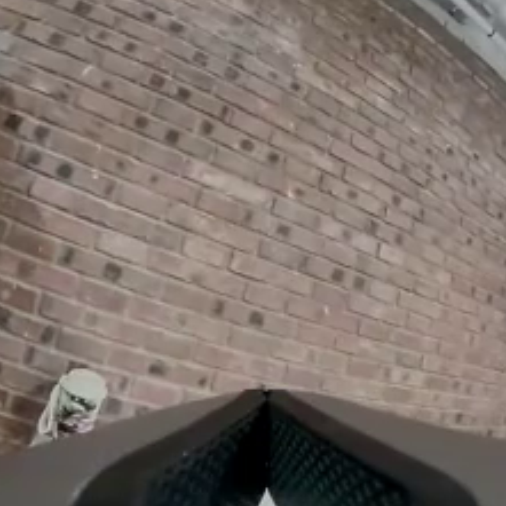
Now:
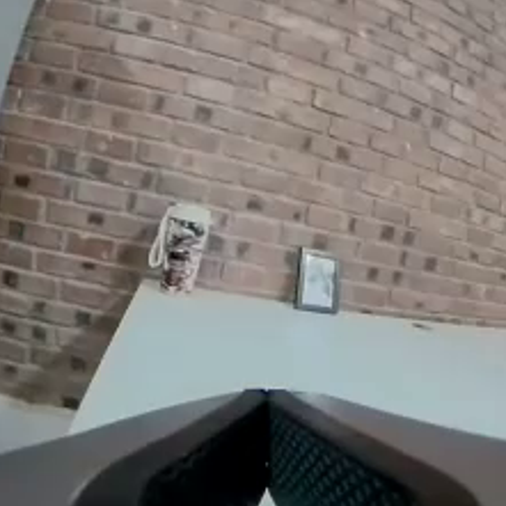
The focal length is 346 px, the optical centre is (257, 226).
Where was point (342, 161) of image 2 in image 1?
[254, 327]
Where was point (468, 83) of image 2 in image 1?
[395, 241]
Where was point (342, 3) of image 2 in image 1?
[273, 160]
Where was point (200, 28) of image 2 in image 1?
[121, 180]
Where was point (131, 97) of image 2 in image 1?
[40, 246]
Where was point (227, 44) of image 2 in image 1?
[147, 200]
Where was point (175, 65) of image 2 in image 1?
[89, 217]
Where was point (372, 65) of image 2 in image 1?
[296, 227]
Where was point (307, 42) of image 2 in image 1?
[231, 202]
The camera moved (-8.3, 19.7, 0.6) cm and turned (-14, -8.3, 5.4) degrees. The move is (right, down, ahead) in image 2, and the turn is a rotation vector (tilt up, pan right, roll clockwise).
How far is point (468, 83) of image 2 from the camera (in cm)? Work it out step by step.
Same point in image 1: (395, 241)
Lens distortion: too large to triangulate
Estimated depth: about 92.1 cm
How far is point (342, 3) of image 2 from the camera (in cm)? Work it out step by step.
Same point in image 1: (273, 160)
Lens distortion: too large to triangulate
Estimated depth: about 80.8 cm
